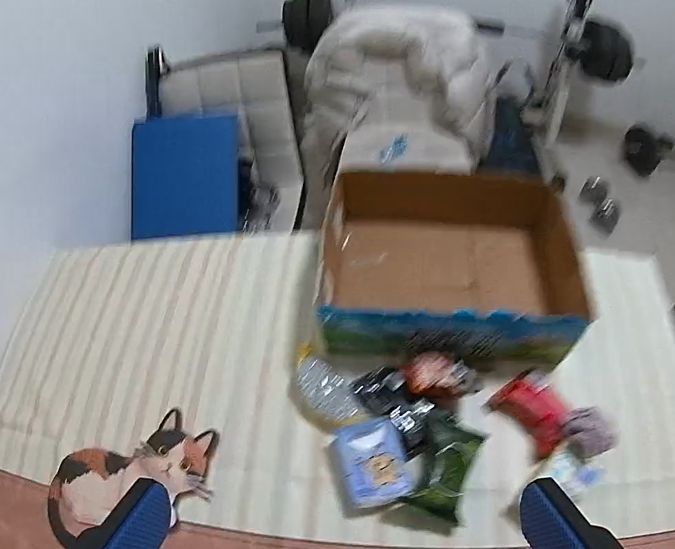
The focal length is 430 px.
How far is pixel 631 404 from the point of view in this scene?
1.551 ft

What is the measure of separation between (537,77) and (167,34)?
1.73 m

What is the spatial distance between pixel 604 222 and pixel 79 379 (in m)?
1.91

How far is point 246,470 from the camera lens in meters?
0.47

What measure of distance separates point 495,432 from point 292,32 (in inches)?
63.88

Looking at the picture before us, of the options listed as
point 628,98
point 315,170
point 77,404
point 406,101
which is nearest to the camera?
point 77,404

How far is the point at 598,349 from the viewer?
530 millimetres

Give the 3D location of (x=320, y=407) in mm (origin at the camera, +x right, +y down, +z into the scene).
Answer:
(-20, 157, 490)

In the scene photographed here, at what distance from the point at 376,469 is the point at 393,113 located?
123.4cm

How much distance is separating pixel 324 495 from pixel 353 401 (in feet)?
0.39

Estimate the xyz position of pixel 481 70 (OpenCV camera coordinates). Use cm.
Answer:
(45.0, -67.7, 121.6)

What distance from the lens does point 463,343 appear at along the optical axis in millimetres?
494

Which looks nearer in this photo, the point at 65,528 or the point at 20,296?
the point at 65,528

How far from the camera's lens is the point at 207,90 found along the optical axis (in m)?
1.06

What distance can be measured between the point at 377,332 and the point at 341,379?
74 mm

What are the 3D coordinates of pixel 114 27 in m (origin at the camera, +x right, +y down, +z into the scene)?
(-0.541, -0.645, 0.830)

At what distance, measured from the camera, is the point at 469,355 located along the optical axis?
518mm

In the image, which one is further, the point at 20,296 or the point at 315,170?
the point at 315,170

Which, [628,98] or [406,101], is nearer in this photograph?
[406,101]

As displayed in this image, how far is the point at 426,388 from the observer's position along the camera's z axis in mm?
476

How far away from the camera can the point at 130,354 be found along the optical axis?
591 mm

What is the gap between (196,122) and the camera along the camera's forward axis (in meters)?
1.04

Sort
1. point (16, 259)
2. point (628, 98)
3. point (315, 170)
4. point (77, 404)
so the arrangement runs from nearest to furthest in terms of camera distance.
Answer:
point (77, 404), point (16, 259), point (315, 170), point (628, 98)
